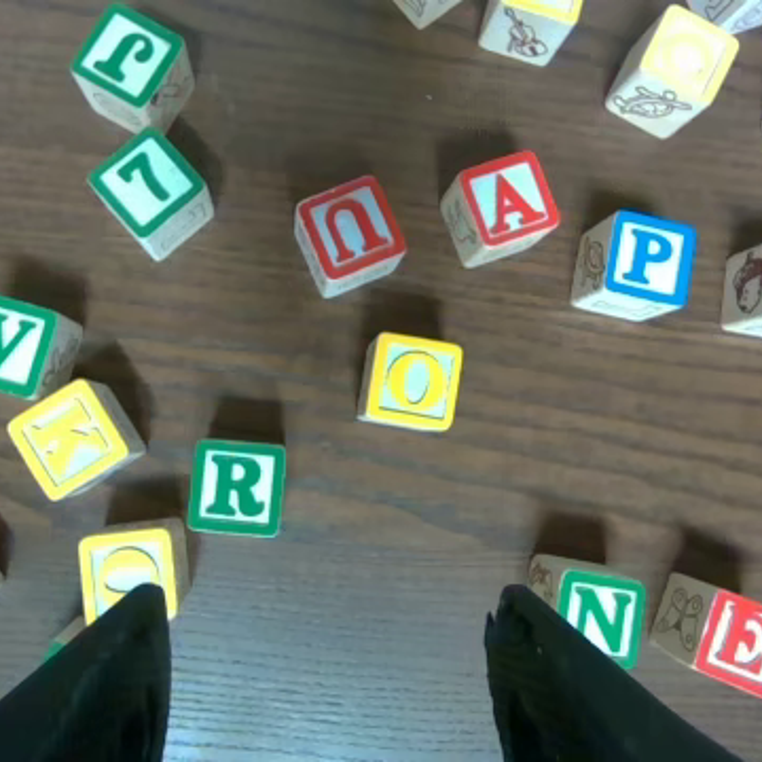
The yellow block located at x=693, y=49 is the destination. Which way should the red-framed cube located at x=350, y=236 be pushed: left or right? right
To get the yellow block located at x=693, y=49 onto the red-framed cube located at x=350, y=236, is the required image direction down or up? down
